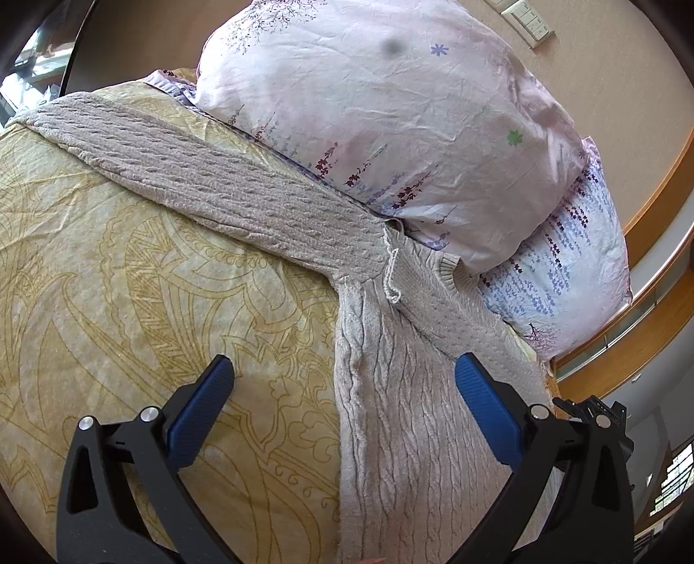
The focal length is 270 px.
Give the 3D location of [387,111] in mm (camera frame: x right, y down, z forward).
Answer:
(42, -172, 225)

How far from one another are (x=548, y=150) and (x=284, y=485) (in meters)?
0.46

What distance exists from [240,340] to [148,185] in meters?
0.12

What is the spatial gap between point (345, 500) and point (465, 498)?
4.28 inches

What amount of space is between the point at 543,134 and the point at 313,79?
313mm

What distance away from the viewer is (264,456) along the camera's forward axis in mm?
96

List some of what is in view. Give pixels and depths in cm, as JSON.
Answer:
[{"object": "stacked pillows", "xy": [390, 129], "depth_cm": 23.7}]

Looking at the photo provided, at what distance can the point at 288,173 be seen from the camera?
0.886ft

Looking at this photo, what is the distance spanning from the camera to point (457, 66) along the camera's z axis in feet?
0.63

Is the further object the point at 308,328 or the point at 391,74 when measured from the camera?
the point at 391,74

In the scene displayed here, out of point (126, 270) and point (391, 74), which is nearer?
point (126, 270)

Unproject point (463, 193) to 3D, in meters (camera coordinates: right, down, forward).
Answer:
(0.141, -0.108, 0.285)

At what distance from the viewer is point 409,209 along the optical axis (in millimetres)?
314

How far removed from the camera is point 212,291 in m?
0.13

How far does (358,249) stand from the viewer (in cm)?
24.9

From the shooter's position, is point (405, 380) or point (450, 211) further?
point (450, 211)

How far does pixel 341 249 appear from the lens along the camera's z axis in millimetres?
228

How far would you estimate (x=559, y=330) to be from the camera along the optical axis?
44.1 centimetres
